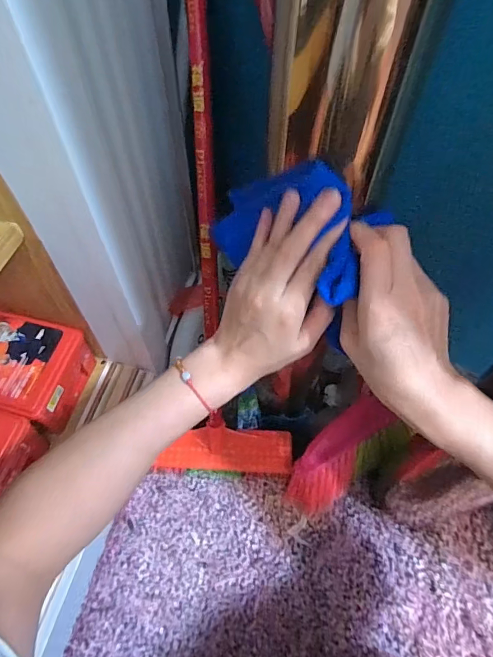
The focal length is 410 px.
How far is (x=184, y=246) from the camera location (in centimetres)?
65.9

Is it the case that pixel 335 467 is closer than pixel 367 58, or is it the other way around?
pixel 367 58

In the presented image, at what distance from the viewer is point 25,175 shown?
0.339 m

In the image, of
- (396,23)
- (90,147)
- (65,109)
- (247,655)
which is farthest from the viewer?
(247,655)

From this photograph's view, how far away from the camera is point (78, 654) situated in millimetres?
569

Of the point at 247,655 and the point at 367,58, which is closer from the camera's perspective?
the point at 367,58

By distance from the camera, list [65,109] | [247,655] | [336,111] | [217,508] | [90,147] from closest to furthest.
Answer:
1. [336,111]
2. [65,109]
3. [90,147]
4. [247,655]
5. [217,508]

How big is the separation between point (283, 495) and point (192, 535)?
0.149m

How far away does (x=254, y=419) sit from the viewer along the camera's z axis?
0.695 meters

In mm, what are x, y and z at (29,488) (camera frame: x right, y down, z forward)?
(-160, 116, 303)

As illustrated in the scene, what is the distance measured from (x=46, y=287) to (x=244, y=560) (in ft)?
1.566

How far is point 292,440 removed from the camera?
0.688 metres

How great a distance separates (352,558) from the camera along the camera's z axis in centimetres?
63.2

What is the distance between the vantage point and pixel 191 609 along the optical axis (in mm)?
601

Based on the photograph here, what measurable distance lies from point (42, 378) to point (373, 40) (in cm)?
52.6

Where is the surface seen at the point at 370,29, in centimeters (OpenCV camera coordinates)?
(7.0, -16.9, 22.0)

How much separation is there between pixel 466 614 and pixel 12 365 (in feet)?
2.279

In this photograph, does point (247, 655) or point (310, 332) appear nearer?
point (310, 332)

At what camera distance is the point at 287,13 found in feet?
0.725

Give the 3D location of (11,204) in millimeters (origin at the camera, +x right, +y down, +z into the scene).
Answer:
(-233, -124, 379)

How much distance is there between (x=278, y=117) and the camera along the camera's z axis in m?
0.278

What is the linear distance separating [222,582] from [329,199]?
56.4cm

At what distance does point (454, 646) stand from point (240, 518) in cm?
30.7
